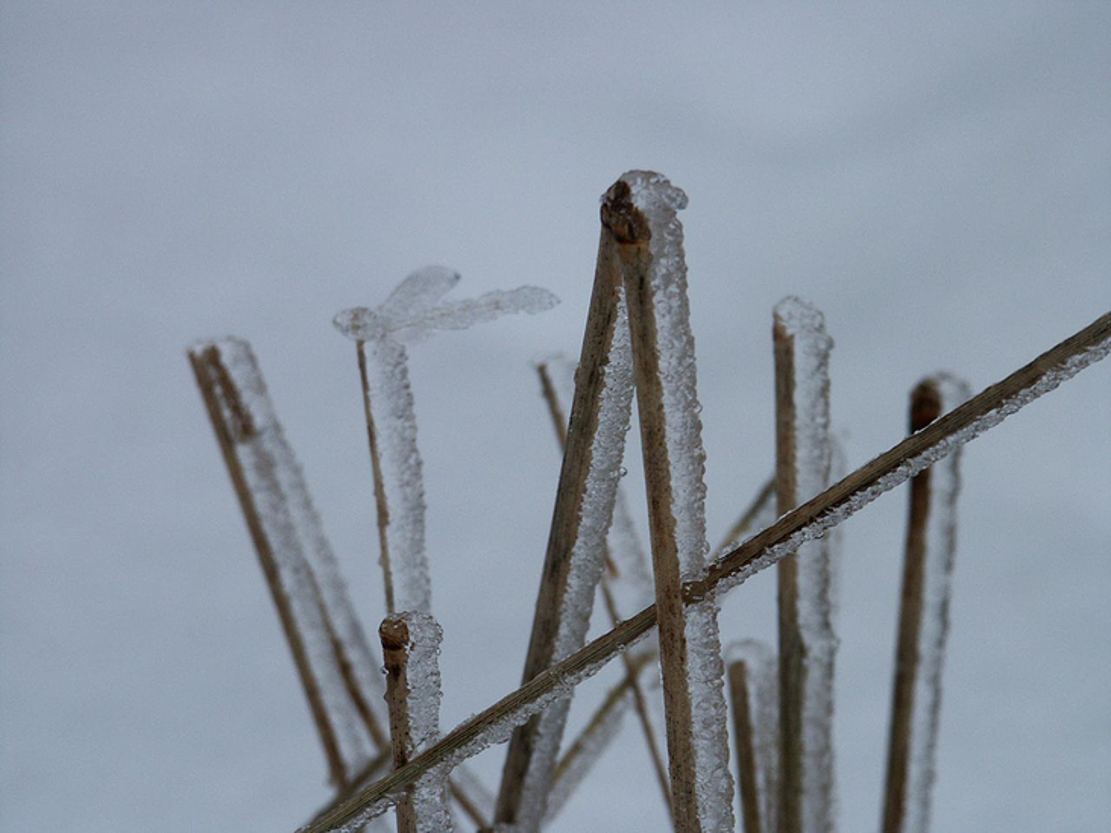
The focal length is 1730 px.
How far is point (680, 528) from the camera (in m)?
0.222
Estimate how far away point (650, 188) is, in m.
0.209
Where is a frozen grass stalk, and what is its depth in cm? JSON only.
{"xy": [572, 534], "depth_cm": 24.5}
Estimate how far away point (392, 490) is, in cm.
27.4
